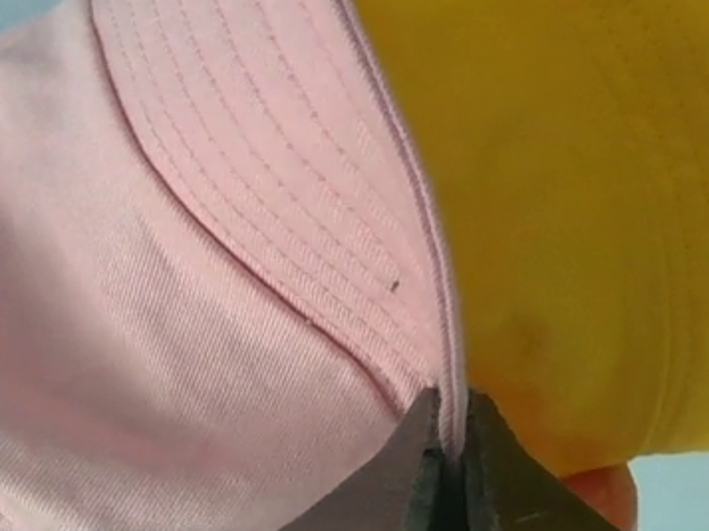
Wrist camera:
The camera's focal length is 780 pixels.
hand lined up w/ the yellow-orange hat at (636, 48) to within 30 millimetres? no
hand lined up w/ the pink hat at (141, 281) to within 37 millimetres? no
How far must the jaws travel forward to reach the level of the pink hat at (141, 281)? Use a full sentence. In the pointing direction, the distance still to close between the jaws and the pink hat at (141, 281) is 25 millimetres.
